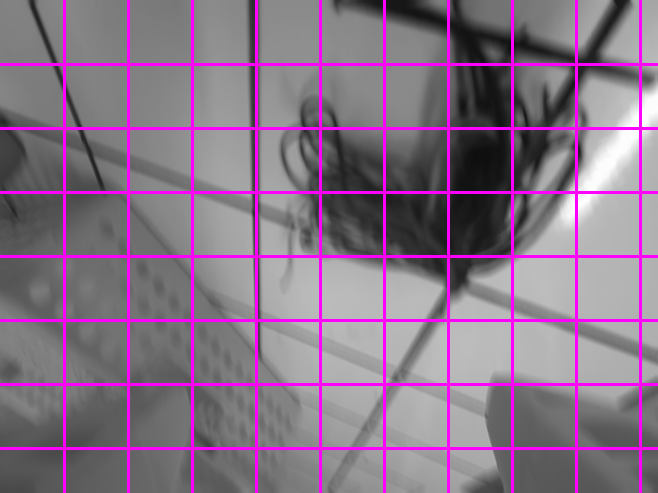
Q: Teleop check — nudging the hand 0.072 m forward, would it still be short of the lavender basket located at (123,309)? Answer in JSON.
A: {"value": true}
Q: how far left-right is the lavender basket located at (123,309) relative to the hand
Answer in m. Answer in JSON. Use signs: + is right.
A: {"right_m": -0.113}
